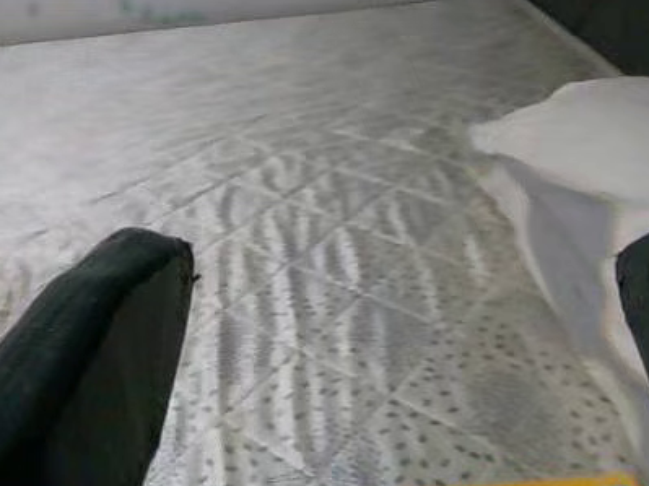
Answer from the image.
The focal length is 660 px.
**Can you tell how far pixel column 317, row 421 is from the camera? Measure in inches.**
21 inches

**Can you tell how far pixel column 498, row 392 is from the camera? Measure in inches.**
22 inches

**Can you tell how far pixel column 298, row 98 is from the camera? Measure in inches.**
41 inches

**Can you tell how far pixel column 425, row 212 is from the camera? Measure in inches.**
30 inches

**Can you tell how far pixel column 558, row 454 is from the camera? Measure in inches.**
20 inches

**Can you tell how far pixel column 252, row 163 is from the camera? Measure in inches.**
35 inches

